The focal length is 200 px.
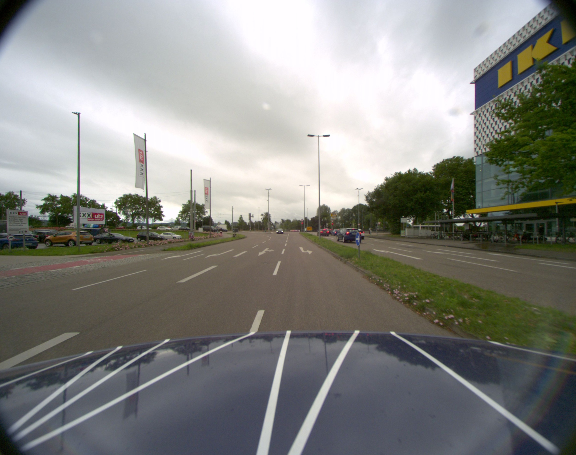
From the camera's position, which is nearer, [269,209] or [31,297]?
[31,297]

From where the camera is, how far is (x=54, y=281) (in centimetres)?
774

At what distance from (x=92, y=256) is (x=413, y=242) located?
3142 cm

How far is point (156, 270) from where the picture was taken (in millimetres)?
9268

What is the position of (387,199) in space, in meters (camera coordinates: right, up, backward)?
(17.82, 5.54, -36.65)

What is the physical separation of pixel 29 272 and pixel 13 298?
508 centimetres

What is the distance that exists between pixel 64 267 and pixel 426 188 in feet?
131

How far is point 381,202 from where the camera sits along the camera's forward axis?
34.5 metres

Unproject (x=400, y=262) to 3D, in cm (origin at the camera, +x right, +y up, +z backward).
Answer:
(508, -148, -921)

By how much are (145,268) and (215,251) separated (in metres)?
7.02

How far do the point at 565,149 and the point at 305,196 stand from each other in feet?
136

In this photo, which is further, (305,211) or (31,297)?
(305,211)

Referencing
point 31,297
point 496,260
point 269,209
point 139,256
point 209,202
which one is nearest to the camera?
point 31,297

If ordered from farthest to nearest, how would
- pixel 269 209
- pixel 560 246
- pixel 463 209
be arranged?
pixel 269 209, pixel 463 209, pixel 560 246

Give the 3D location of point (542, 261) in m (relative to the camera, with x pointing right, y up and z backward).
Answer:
(13.62, -1.72, -10.86)

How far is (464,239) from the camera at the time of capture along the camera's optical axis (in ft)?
85.0

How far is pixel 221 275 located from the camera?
7.79 meters

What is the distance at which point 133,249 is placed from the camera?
17821 millimetres

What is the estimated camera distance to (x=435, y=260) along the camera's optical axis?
1022 centimetres

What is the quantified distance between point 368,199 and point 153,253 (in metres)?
37.3

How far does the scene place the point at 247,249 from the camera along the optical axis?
17.3 metres

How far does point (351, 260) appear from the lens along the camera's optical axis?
8676mm

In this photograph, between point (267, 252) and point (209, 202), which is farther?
point (209, 202)
